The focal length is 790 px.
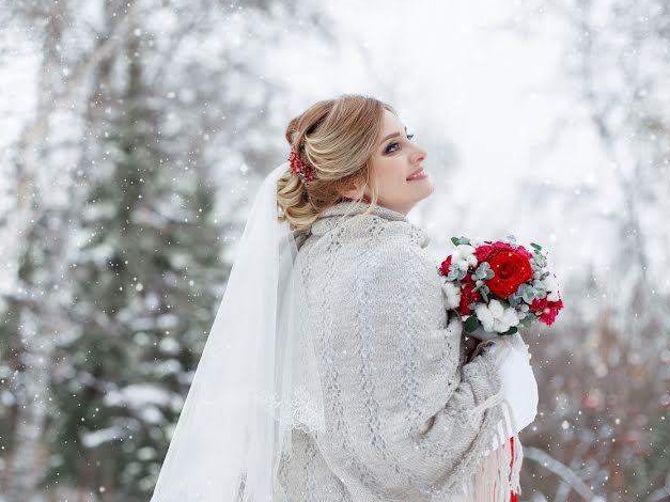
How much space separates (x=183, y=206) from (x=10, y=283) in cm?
147

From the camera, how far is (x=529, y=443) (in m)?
5.41

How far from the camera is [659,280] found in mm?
4487

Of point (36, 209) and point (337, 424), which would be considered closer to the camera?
point (337, 424)

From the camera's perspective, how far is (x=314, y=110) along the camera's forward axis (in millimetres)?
1851

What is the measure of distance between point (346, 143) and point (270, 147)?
360 centimetres

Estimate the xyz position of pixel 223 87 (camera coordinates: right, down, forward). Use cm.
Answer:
(-74, -109, 522)

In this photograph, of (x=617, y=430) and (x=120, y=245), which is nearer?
(x=617, y=430)

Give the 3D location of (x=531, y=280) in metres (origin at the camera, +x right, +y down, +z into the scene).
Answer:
(0.39, 0.06, 1.60)

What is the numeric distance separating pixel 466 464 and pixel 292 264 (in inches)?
23.4

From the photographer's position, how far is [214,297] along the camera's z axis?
18.9 ft

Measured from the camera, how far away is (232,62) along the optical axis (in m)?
5.08

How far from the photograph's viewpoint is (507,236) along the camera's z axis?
5.49 feet

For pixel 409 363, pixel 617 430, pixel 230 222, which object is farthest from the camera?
pixel 230 222

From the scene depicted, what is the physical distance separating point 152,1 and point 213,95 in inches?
28.2

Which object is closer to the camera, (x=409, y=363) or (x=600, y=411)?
(x=409, y=363)

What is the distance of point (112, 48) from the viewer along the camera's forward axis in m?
4.67

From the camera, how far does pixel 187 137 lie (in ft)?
17.6

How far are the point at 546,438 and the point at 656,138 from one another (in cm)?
207

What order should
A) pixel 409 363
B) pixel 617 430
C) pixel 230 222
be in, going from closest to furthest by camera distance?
pixel 409 363 → pixel 617 430 → pixel 230 222

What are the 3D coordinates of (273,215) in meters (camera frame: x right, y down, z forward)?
(-0.14, -0.08, 1.79)

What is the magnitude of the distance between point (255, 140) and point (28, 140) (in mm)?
1521

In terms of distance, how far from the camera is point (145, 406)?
560cm
